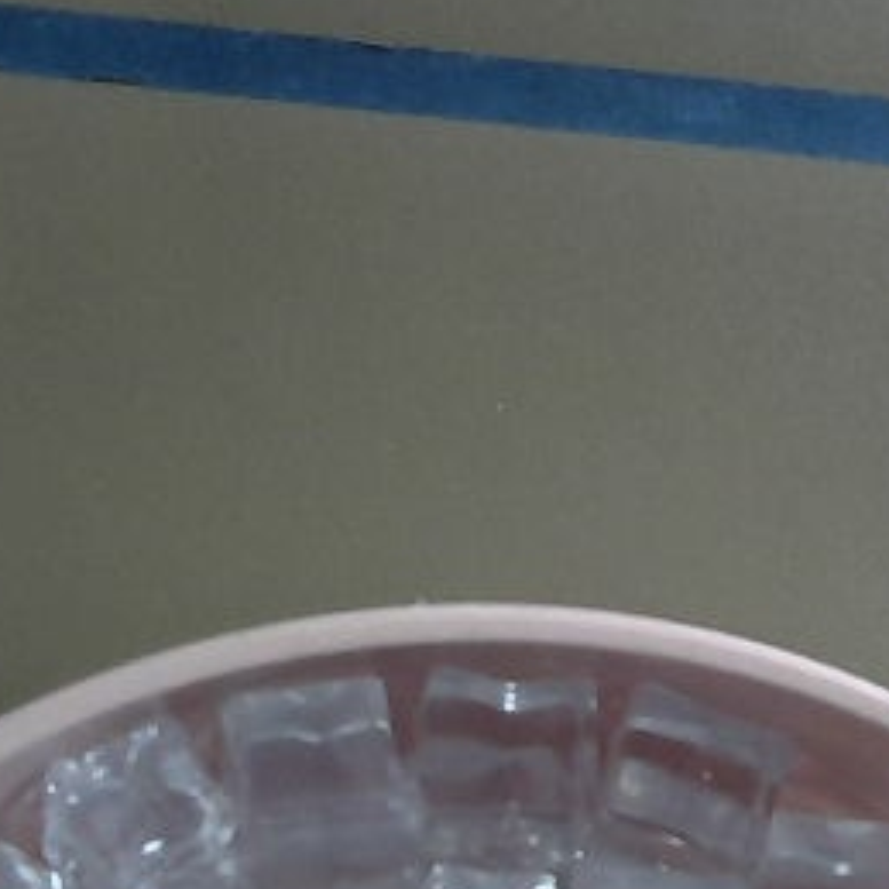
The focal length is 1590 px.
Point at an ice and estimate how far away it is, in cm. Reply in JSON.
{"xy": [502, 756], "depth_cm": 20.9}
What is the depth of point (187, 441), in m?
0.25
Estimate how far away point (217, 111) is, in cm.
24.1
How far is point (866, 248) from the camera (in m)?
0.25
